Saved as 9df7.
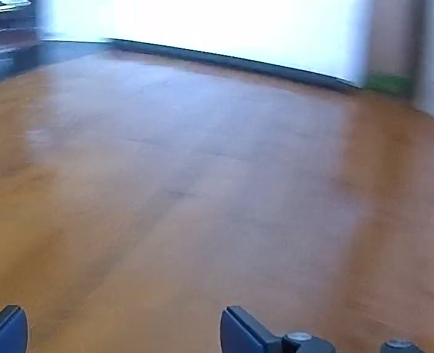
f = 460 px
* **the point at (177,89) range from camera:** 805 millimetres.
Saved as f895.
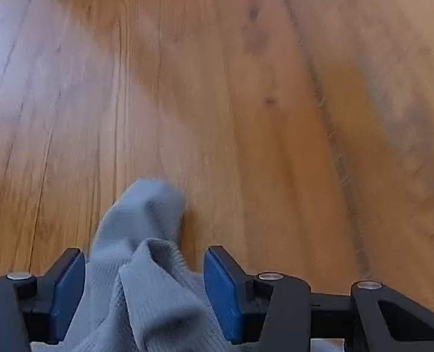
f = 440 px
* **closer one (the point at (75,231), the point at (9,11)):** The point at (75,231).
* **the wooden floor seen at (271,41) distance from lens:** 378 millimetres.
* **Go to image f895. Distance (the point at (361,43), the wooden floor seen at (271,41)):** 84 millimetres.
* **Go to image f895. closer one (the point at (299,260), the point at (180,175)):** The point at (299,260).
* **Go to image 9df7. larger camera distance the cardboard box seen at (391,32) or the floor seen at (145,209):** The cardboard box.
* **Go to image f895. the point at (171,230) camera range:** 304 millimetres.
